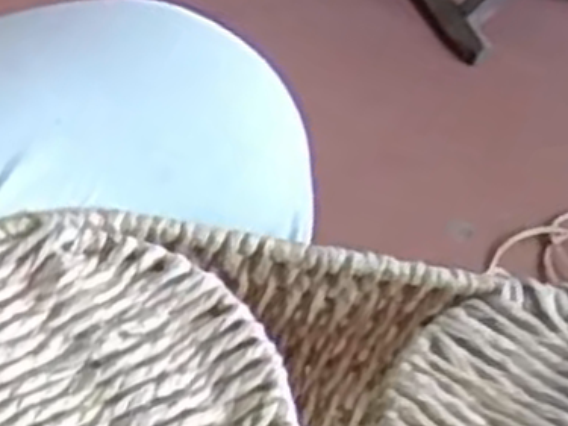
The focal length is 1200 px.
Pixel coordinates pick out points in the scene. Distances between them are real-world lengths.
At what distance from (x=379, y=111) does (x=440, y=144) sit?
0.266 feet

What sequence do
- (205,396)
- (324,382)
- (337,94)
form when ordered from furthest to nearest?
(337,94), (324,382), (205,396)

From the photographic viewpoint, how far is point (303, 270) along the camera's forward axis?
0.361 metres

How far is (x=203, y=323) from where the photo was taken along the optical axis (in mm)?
327

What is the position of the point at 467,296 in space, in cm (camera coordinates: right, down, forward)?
(5.5, 2.5, 36.3)

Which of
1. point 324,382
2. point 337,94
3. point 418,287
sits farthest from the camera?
point 337,94

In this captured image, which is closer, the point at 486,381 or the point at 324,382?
the point at 486,381

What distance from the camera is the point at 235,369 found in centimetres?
31.9

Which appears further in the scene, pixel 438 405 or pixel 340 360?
pixel 340 360

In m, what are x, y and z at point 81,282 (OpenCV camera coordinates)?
(-0.055, 0.019, 0.326)

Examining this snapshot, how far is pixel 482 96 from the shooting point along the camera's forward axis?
126.6cm

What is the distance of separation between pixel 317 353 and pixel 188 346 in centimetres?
8.2

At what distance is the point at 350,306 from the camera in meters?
0.374

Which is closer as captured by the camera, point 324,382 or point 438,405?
point 438,405

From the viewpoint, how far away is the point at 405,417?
0.325m

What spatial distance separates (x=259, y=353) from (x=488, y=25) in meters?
1.028

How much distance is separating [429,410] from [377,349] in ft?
0.210

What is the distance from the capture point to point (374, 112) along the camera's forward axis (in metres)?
1.327

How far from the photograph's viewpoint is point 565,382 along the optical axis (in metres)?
0.348

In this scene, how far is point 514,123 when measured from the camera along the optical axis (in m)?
1.258

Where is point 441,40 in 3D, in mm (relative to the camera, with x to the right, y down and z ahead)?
(166, -183, 1266)

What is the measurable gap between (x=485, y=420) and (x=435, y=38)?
38.60 inches

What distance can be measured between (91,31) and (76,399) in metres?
0.132
